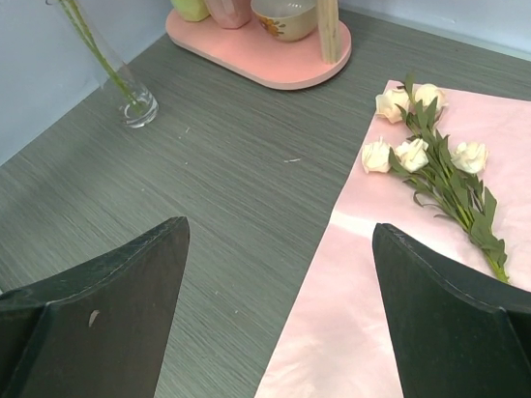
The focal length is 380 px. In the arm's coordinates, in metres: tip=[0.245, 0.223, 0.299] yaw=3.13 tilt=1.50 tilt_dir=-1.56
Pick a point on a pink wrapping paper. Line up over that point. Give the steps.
Pink wrapping paper: pixel (333, 364)
Where the gripper would land: (336, 367)
Error right in the image ≈ -0.003 m
Error up in the image ≈ 0.003 m
Image right, in the arm's axes = (cos(yaw), sin(yaw)) = (cos(3.13), sin(3.13)) = (-1.000, 0.012)
Image up, in the arm's axes = (-sin(yaw), cos(yaw)) = (-0.012, -1.000)
Move = error right * image right + error up * image up = -0.003 * (-1.000, 0.012) + 0.003 * (-0.012, -1.000) = (0.003, -0.003) m
Goal = tip + move = (0.245, 0.223) + (0.003, -0.003) = (0.248, 0.220) m
Length of the move = sqrt(0.003^2 + (-0.003)^2) = 0.004 m
Lined up already (within 0.02 m)? 0.004 < 0.02, so yes
